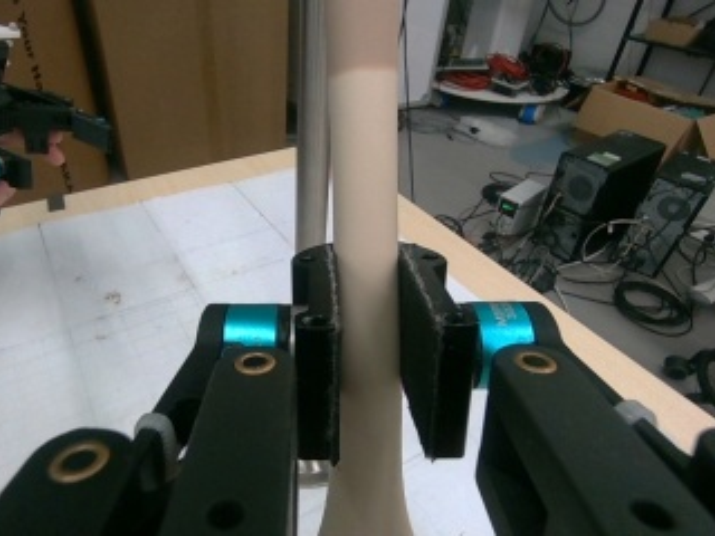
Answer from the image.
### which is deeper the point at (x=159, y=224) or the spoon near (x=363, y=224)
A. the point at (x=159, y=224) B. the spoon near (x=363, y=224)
A.

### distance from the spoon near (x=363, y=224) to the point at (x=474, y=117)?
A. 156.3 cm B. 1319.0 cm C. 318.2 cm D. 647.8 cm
C.

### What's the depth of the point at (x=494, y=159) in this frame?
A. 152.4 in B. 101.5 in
B.

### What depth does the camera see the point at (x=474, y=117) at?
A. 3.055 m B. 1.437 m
A.

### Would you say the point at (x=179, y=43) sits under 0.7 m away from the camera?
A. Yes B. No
B.

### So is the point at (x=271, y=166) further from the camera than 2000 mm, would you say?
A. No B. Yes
A.

